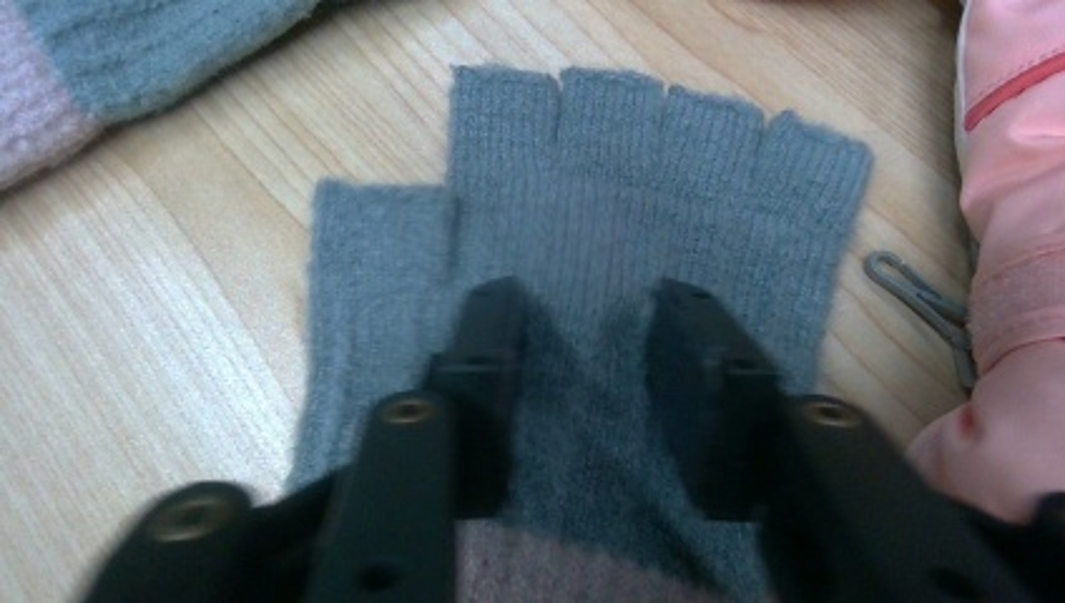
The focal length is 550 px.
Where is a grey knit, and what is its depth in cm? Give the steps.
Position in the image: (624, 187)
Edge pixels: (506, 521), (621, 73)
Apparent span = sqrt((621 - 506)**2 + (521 - 73)**2) = 463 px
Physical span ~ 8.9 cm
Distance from the camera = focal length * physical span / apparent span = 550 * 8.9 / 463 = 10.6 cm
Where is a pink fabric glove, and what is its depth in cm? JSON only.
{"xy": [988, 450], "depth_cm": 7.6}
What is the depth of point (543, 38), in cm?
14.0
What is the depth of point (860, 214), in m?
0.124
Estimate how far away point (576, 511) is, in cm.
8.7
